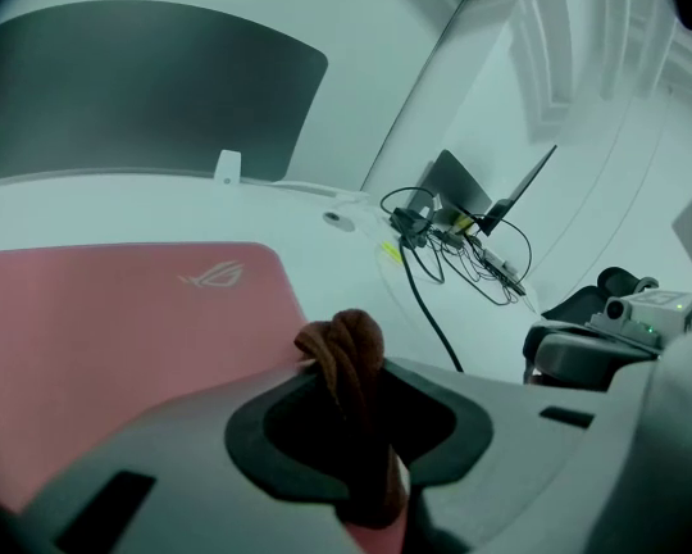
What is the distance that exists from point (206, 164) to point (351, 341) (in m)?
0.343

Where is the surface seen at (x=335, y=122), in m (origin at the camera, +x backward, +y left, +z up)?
(-0.514, 0.040, 0.492)

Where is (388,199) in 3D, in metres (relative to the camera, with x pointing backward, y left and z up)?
(-0.680, -0.159, 0.291)

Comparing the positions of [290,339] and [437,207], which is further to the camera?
[437,207]

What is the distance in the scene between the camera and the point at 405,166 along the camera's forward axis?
0.614m

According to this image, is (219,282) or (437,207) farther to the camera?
(437,207)

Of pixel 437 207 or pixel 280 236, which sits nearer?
pixel 280 236

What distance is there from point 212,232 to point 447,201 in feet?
2.638

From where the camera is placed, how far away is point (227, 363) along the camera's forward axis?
0.371ft

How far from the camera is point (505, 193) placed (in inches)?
42.53

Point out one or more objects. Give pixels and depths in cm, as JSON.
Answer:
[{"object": "bunched brown cloth", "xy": [349, 358], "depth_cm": 9.3}]

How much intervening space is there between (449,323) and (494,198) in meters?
1.323

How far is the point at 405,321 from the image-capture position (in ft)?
0.736

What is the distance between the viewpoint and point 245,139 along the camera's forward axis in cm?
24.7

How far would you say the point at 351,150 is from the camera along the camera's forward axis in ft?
2.025

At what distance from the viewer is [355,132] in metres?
0.570

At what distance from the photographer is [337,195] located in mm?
391

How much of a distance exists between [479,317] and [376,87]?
0.734m
